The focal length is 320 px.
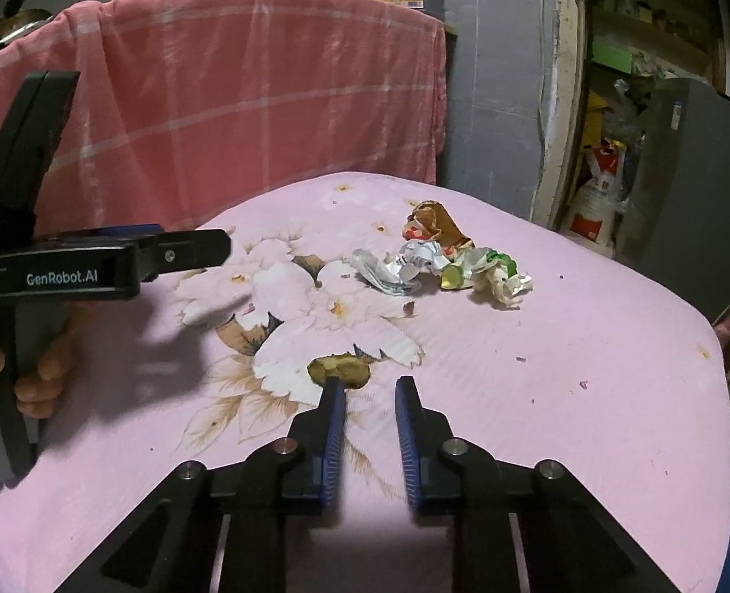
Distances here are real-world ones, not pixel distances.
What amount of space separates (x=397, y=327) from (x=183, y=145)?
0.824 ft

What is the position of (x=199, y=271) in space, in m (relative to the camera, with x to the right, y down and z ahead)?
(-0.114, -0.018, 0.198)

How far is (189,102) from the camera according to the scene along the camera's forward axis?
0.697ft

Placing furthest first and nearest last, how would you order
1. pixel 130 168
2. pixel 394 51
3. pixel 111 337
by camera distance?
pixel 394 51 → pixel 130 168 → pixel 111 337

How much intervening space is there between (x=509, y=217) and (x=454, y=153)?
44.4 cm

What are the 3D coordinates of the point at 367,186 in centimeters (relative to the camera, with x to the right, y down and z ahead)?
(0.2, -10.5, 29.0)

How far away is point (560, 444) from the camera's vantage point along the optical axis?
0.338 ft

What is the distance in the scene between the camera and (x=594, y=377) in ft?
0.420

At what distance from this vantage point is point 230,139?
0.883ft

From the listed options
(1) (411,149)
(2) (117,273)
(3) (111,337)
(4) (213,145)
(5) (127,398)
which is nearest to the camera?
(2) (117,273)

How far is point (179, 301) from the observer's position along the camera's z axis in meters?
0.172

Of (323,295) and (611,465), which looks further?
(323,295)

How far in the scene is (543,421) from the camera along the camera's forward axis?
11.3cm

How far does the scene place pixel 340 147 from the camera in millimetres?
393

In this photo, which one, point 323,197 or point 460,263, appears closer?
point 460,263

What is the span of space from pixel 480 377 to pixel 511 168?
0.593 meters

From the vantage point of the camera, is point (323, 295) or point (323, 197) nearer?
point (323, 295)

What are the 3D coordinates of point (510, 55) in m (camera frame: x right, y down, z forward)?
(0.280, -0.467, 0.432)

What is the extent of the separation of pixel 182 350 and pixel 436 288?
14.8 cm

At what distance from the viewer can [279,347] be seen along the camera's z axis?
0.470 feet

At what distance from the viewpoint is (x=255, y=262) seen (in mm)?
199

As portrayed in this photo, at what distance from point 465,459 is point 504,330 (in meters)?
0.104

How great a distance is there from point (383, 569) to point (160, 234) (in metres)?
0.149
